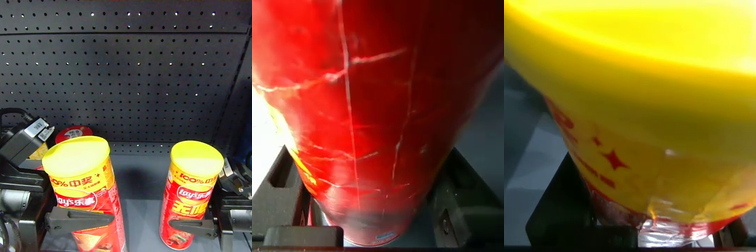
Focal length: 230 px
(1) Are the camera and point (477, 164) separated by more than 0.1 meters? Reply YES or NO.
Solution: YES
(2) camera to point (259, 142) distance pls
Solution: Estimated at 0.395 meters.
(3) Estimate the distance between the camera and point (477, 125).
Solution: It's about 0.239 meters away.
(4) Which one is more in the foreground, point (420, 235) or point (494, 118)?
Solution: Closer: point (420, 235)
(5) What is the distance between the camera and point (501, 94)?
Solution: 0.262 meters or so.
(6) What's the camera depth reading for point (495, 128)?
Solution: Roughly 0.238 meters.
(7) dist point (477, 164) to point (494, 118)?
Solution: About 0.058 meters.
(8) Measure how far point (259, 142) and point (420, 235) are from each other.
Solution: I'd say 0.334 meters.
